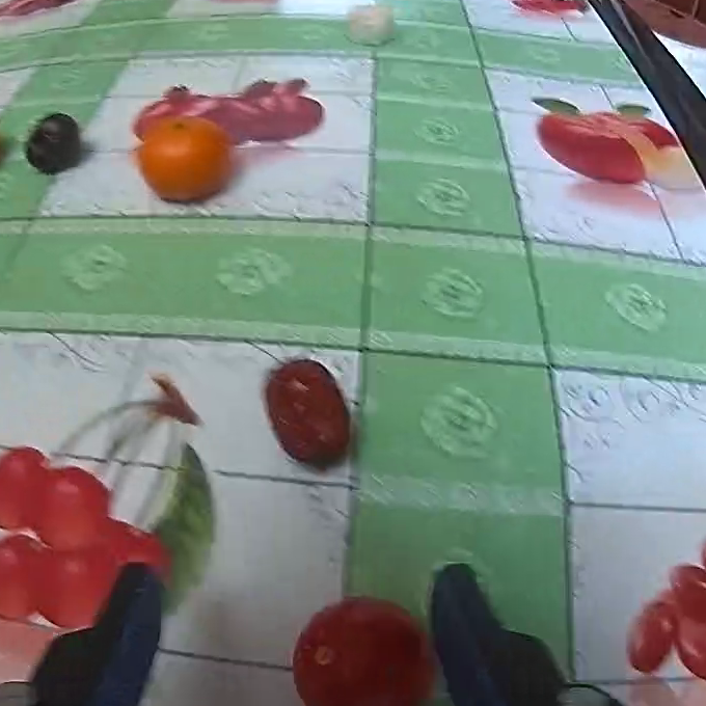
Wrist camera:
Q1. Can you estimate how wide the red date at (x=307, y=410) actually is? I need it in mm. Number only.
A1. 21

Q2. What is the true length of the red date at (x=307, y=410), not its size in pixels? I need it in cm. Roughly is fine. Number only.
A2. 3

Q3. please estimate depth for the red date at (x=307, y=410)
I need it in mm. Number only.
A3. 160

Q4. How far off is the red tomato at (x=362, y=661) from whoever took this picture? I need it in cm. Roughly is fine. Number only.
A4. 12

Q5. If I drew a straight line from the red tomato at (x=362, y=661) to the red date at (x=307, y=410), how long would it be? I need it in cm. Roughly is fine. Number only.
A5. 7

